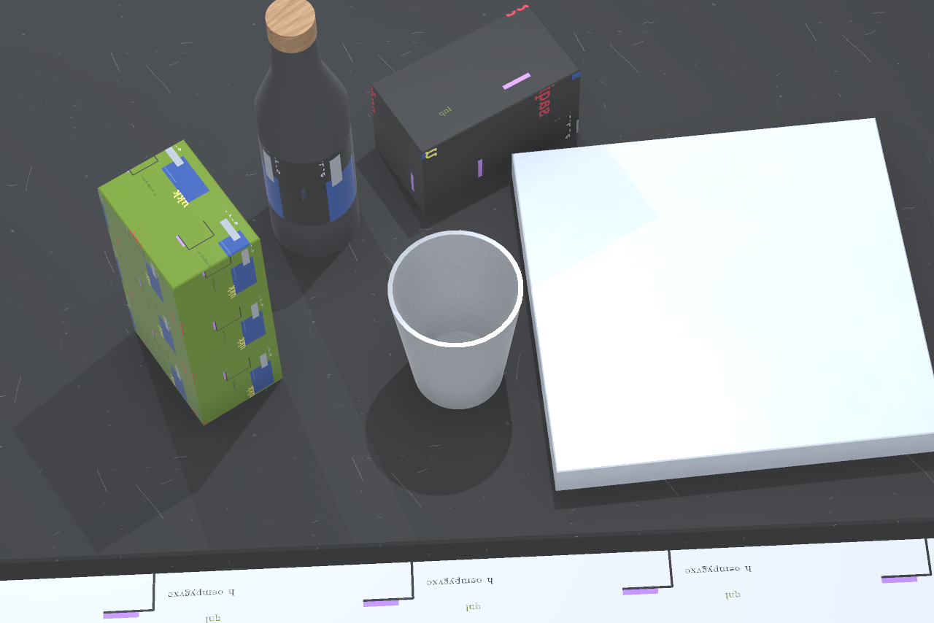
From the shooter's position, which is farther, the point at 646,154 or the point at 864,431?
the point at 646,154

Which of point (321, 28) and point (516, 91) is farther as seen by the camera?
point (321, 28)

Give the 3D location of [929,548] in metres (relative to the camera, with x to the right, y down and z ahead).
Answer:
(0.456, 0.234, 2.486)

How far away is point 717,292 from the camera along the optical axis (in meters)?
1.646

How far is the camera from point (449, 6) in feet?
5.903

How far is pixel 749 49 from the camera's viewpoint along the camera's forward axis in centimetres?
177.7

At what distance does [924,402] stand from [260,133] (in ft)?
1.492

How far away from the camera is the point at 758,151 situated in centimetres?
170.1

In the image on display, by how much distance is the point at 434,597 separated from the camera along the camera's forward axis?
2.468 metres

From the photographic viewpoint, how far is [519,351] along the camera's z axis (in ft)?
5.442

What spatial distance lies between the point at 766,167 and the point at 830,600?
0.868m

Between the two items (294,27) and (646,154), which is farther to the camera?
(646,154)

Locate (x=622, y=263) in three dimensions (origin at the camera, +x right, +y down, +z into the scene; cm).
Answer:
(10.2, -3.1, 165.8)

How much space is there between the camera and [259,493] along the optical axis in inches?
63.39

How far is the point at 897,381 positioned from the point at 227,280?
1.429 feet

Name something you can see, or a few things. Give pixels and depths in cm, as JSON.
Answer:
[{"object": "box", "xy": [193, 281], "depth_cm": 148.9}]

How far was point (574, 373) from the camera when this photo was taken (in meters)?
1.618

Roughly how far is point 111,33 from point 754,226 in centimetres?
48.1
